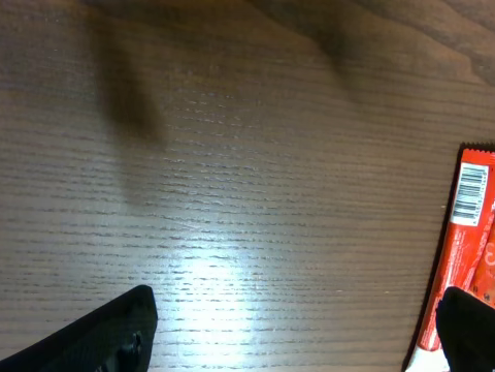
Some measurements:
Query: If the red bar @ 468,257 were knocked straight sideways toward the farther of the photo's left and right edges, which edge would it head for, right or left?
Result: Left
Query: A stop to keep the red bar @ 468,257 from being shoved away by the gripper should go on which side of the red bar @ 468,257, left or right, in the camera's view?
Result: Right
